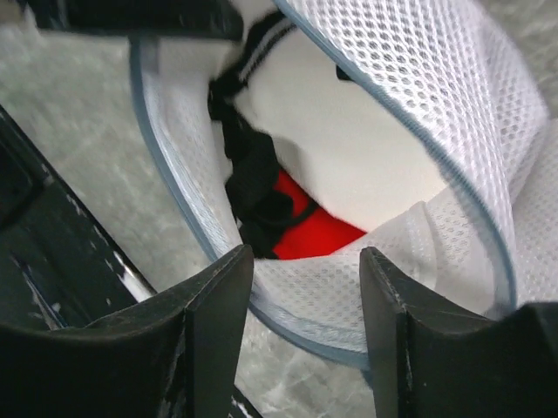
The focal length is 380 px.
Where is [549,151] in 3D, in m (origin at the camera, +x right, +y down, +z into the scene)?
(0.133, -0.029, 0.172)

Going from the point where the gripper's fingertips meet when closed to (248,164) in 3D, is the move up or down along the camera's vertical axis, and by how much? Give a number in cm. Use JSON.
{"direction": "up", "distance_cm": 4.3}

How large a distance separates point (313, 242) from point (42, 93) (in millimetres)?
282

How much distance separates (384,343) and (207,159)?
11.6cm

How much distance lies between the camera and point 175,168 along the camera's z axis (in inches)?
6.45

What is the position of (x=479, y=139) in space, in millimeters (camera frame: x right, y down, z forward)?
(67, -23, 120)

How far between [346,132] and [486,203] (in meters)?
0.103

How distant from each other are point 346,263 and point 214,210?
6.0cm

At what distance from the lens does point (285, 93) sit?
8.37 inches

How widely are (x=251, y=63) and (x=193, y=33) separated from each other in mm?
41

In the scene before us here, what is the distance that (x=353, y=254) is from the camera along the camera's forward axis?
0.535 ft

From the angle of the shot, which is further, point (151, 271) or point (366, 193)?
point (151, 271)

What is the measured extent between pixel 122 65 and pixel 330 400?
30.0 centimetres

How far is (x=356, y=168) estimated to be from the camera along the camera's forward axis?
0.205 metres

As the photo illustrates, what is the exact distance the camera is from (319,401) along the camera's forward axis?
0.748 ft

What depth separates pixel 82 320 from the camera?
283 millimetres

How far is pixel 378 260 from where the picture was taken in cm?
11.9

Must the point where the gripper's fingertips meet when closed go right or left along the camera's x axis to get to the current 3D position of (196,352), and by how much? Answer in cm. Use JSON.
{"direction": "left", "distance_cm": 2.9}

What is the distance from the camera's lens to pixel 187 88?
189 mm

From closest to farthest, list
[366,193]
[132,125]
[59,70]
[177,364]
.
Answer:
1. [177,364]
2. [366,193]
3. [132,125]
4. [59,70]

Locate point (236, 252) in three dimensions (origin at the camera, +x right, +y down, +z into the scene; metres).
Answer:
(-0.015, 0.015, 0.138)

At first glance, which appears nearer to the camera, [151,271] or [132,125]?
[151,271]

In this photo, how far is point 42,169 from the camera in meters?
0.324

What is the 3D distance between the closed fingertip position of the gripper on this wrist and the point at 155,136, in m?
0.083

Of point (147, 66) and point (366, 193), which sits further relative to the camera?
point (366, 193)

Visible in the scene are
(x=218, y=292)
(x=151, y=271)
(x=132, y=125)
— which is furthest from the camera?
(x=132, y=125)

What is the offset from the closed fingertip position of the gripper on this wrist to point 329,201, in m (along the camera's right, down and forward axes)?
(0.017, -0.022, 0.061)
